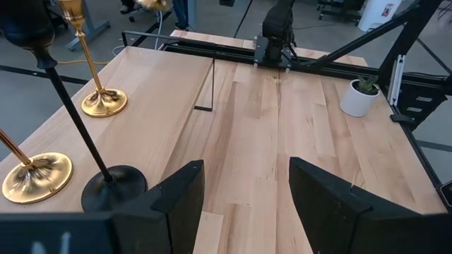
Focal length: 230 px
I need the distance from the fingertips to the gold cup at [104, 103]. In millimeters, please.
approx. 323 mm
